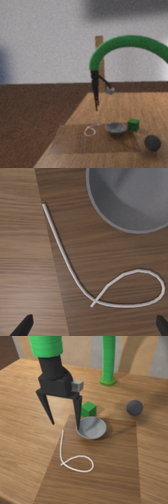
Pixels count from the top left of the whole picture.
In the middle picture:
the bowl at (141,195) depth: 18.2cm
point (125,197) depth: 18.3cm
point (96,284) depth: 21.9cm
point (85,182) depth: 18.5cm
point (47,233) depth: 20.3cm
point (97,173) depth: 16.8cm
